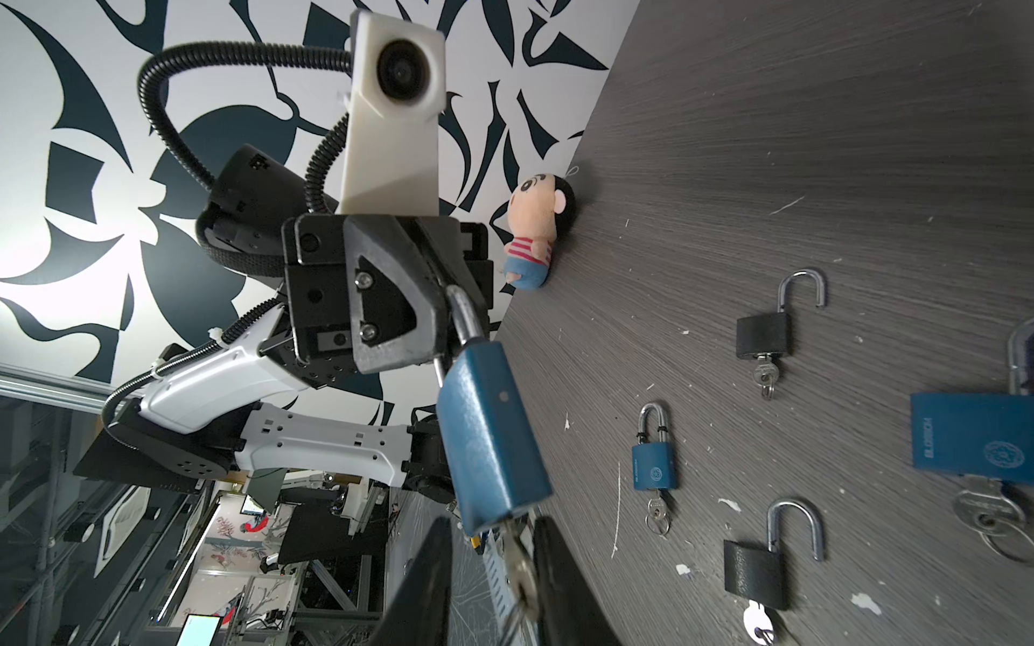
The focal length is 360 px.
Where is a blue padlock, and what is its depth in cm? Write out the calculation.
Location: (651, 454)
Edges: (646, 404), (655, 489)
Size in the image = sqrt((655 - 646)^2 + (489 - 404)^2) = 85 px
Real size ≈ 7.2 cm
Distance from the camera = focal length * real size / size in the image = 360 * 7.2 / 85 = 30.5 cm
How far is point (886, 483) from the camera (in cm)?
18.9
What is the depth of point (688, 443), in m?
0.295
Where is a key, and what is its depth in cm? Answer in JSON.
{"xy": [755, 617], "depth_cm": 21.7}
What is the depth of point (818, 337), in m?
0.236
